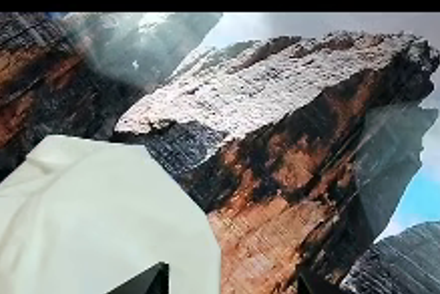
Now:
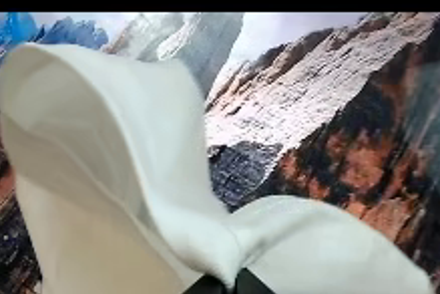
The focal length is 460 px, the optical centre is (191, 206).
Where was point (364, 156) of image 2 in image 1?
[299, 158]
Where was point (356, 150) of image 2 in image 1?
[294, 152]
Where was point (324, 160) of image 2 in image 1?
[263, 155]
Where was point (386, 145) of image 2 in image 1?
[321, 154]
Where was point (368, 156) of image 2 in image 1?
[303, 159]
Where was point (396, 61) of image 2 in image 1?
[351, 82]
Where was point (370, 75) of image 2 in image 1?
[324, 89]
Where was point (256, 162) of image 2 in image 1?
[200, 143]
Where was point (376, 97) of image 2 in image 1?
[324, 109]
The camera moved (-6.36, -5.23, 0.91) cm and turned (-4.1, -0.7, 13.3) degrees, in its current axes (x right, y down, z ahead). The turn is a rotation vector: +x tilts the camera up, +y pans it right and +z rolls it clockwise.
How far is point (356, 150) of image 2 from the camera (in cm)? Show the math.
Match in image 1: (294, 152)
Lens distortion: small
Without the rotation = (294, 152) rotated by (4.1, 0.7, -13.3) degrees = (282, 95)
Disparity in x = 282 - 356 = -74 px
Pixels from centre = 282 - 191 = 91 px
Depth = (focal length * move right - pixels from centre * move ahead) / disparity = (460 * (-6.36) - 91 * 0.91) / (-74) = (-2925.6 - 82.81) / (-74) = -3008.41 / (-74) = 40.7 cm
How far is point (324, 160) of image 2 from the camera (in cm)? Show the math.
Match in image 1: (263, 155)
Lens distortion: small
Without the rotation = (263, 155) rotated by (4.1, 0.7, -13.3) degrees = (252, 105)
Disparity in x = 252 - 324 = -72 px
Pixels from centre = 252 - 191 = 61 px
Depth = (focal length * move right - pixels from centre * move ahead) / disparity = (460 * (-6.36) - 61 * 0.91) / (-72) = (-2925.6 - 55.51) / (-72) = -2981.11 / (-72) = 41.4 cm
